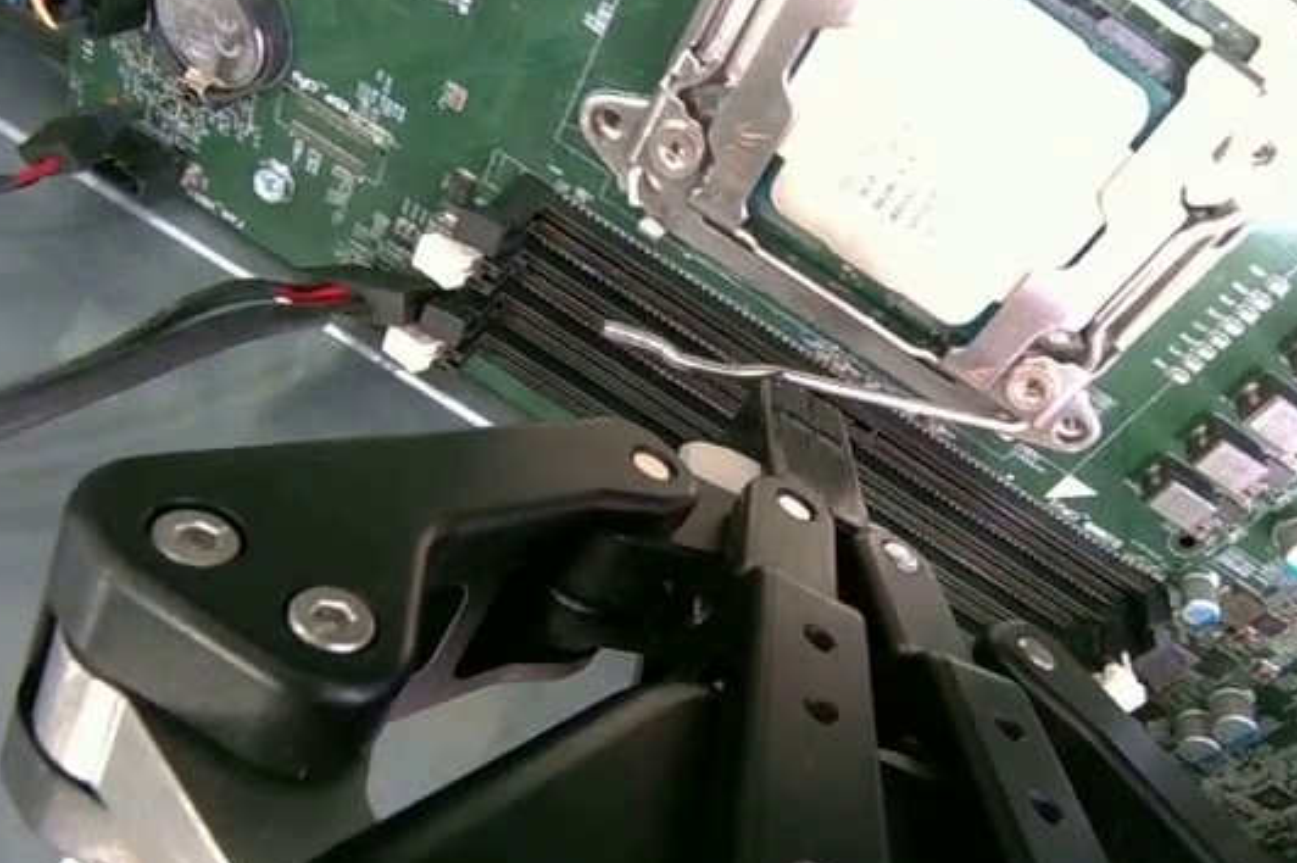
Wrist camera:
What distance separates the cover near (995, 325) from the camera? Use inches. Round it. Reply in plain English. Seen from the camera, the cover near (995, 325) lies at a depth of 6 inches.
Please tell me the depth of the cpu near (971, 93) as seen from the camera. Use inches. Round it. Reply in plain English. Along the camera's viewing axis, the cpu near (971, 93) is 5 inches out.
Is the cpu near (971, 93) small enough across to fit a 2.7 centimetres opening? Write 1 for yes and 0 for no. 0
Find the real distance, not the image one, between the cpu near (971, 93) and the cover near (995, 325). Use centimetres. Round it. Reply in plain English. As the crow flies, the cpu near (971, 93) to the cover near (995, 325) is 4 centimetres.
